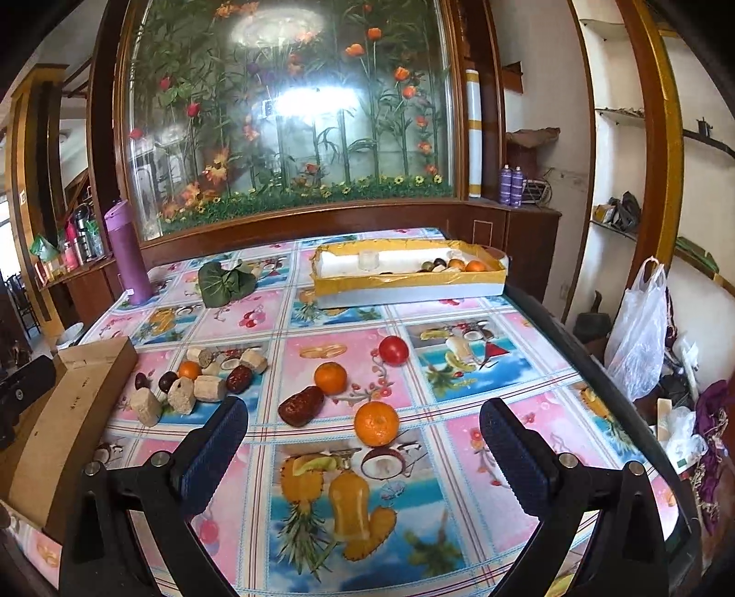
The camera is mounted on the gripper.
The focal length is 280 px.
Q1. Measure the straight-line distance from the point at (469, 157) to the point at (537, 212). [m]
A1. 0.493

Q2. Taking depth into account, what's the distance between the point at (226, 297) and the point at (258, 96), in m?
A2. 1.195

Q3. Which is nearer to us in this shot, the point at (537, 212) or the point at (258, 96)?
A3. point at (258, 96)

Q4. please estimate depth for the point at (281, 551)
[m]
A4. 0.133

